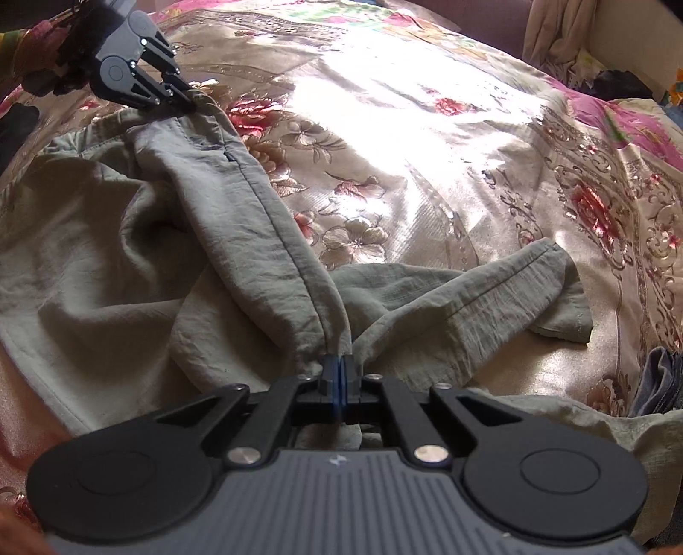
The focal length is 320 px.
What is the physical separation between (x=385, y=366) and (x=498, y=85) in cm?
61.5

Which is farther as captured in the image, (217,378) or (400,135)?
(400,135)

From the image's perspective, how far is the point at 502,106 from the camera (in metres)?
0.419

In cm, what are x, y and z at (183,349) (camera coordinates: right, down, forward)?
(-7.6, 3.0, 14.1)

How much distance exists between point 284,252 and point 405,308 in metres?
0.071

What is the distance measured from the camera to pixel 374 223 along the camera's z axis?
253mm

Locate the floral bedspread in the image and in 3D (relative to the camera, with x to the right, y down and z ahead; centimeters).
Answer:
[427,141], at (10.6, -17.3, 33.7)

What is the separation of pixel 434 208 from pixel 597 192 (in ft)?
1.040

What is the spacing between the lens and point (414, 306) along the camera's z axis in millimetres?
170

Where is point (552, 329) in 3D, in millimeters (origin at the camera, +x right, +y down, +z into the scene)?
(178, 34, 219)

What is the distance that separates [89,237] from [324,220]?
198 mm

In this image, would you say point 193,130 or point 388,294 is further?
point 193,130

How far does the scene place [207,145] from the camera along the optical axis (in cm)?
22.8

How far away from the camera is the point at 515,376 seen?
0.203 meters

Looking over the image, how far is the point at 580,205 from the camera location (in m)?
0.332

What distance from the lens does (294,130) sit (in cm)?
30.7

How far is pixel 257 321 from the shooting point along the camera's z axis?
5.90 inches

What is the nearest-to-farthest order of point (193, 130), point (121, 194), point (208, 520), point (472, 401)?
point (208, 520) < point (472, 401) < point (121, 194) < point (193, 130)
